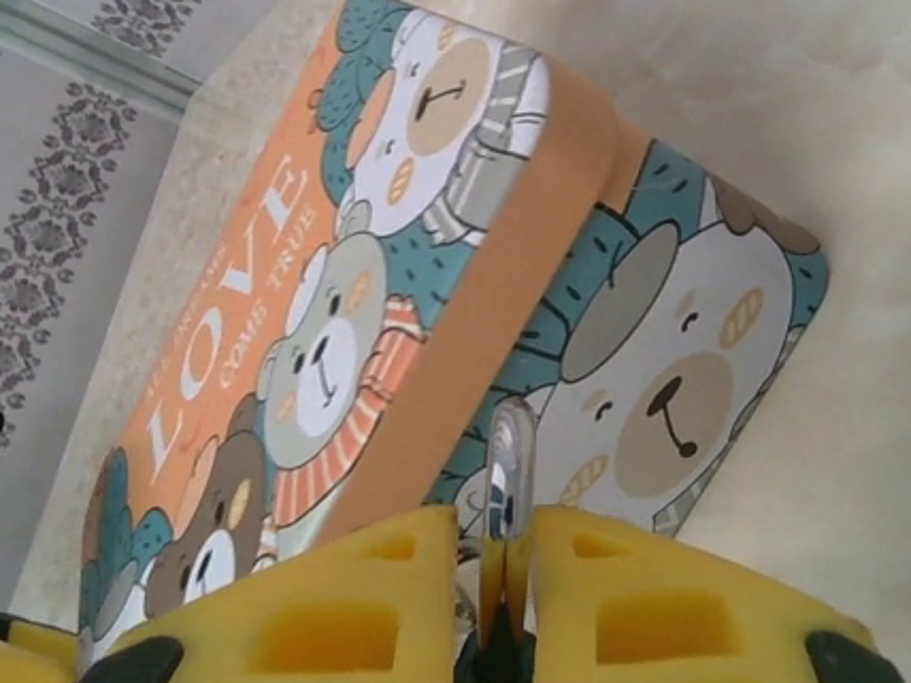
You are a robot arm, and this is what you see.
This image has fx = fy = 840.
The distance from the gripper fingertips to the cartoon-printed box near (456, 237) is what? 0.046 m
